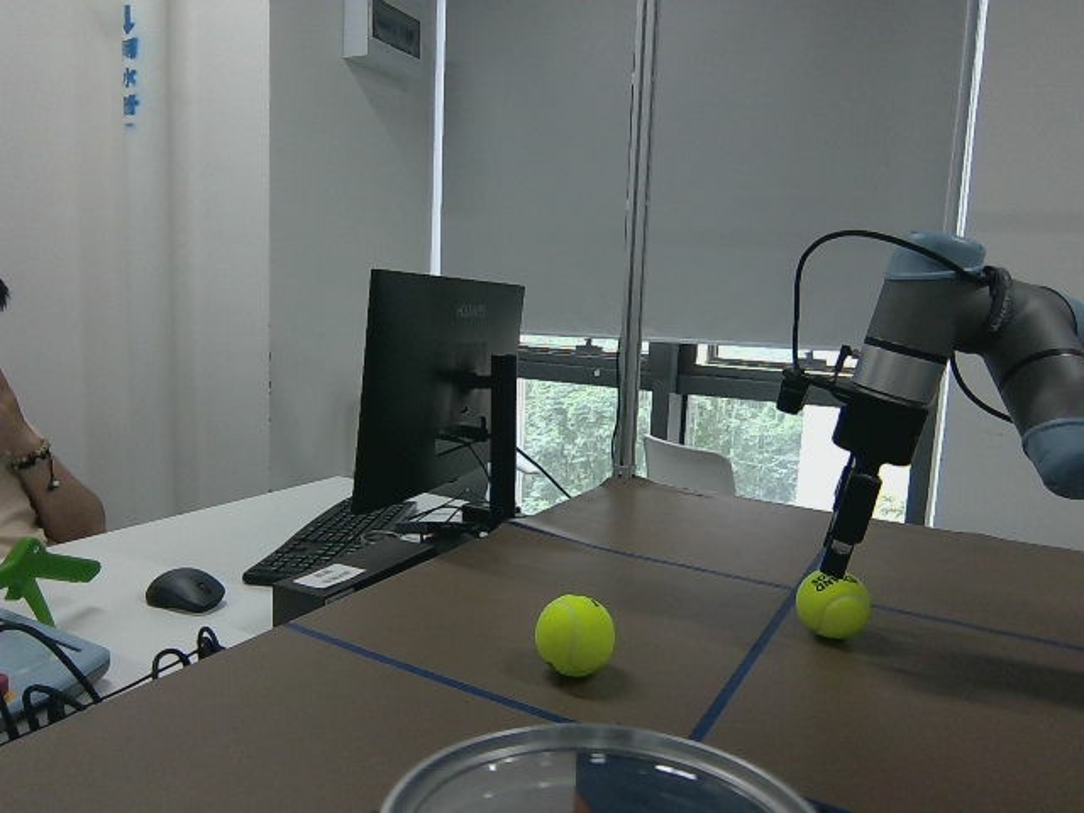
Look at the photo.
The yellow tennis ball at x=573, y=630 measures 6.6 cm across.
